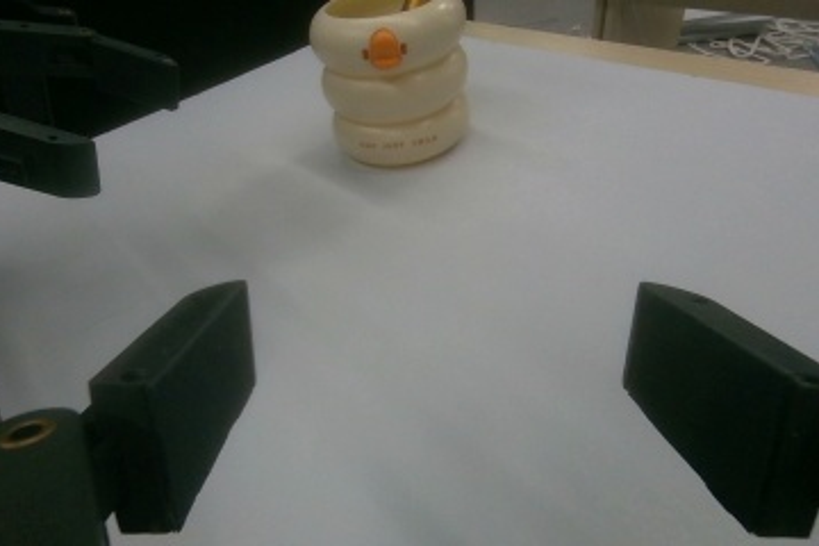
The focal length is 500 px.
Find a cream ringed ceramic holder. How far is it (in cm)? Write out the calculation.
Position in the image: (394, 78)
Endpoints: (322, 85), (466, 81)
Span in pixels = √((466 − 322)² + (85 − 81)²) = 144 px
Real span ≈ 9.5 cm
Distance = focal length × real span ÷ span in pixels = 500 × 9.5 ÷ 144 = 33.0 cm
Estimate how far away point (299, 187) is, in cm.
35.4
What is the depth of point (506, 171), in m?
0.33
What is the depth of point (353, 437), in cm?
20.6
